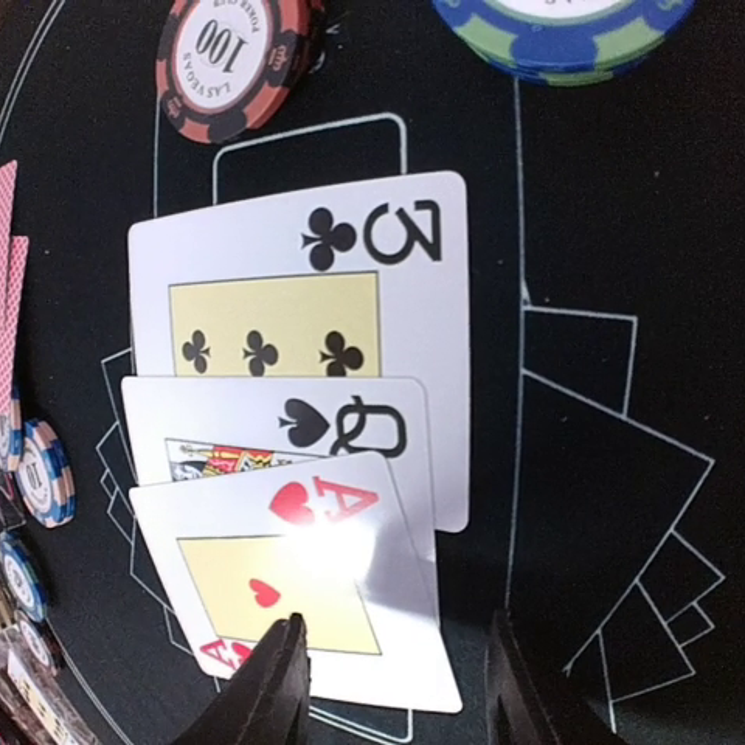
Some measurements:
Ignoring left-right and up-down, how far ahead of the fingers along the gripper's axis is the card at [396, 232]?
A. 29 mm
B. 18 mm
A.

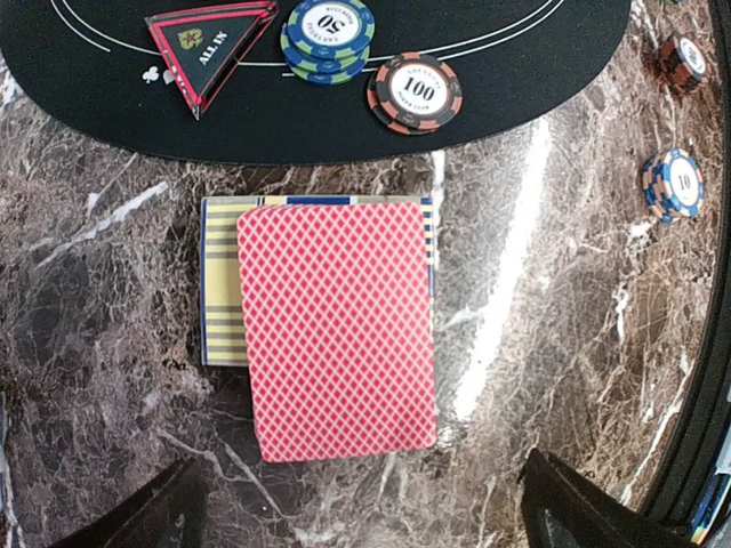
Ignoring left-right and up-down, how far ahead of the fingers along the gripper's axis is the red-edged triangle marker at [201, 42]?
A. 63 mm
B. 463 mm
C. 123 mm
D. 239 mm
C.

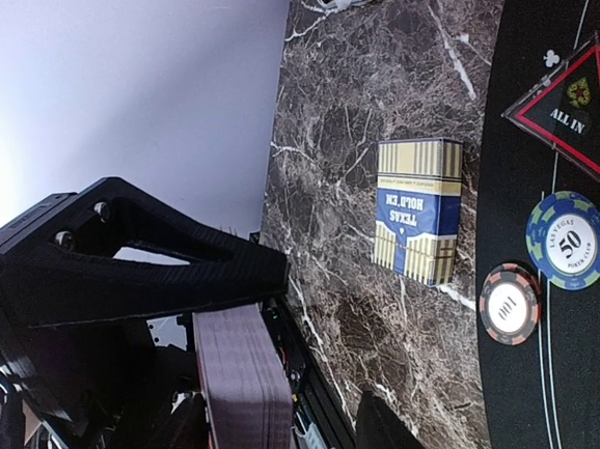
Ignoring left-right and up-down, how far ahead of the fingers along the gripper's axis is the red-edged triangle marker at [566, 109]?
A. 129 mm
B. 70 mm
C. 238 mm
B.

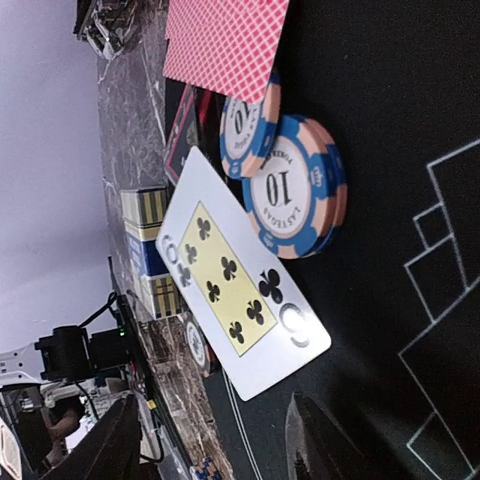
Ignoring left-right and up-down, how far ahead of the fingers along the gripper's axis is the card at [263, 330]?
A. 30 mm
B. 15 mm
A.

